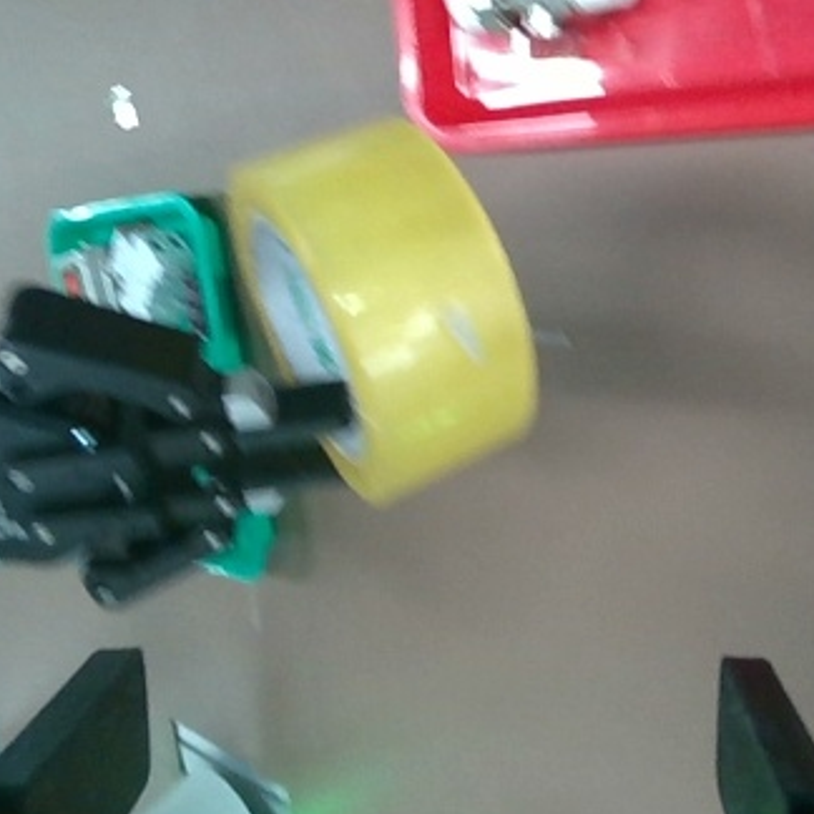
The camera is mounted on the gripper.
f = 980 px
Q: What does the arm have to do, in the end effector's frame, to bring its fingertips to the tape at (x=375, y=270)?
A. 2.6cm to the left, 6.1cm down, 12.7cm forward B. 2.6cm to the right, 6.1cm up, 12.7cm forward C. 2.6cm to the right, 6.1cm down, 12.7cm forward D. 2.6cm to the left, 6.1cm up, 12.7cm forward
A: D
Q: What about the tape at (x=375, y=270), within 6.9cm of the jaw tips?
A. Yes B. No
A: B
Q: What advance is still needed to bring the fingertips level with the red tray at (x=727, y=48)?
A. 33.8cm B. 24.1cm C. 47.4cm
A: A
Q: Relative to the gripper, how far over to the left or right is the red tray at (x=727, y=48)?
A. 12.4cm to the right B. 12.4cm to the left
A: A
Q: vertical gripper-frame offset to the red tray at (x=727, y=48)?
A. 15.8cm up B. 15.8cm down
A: A
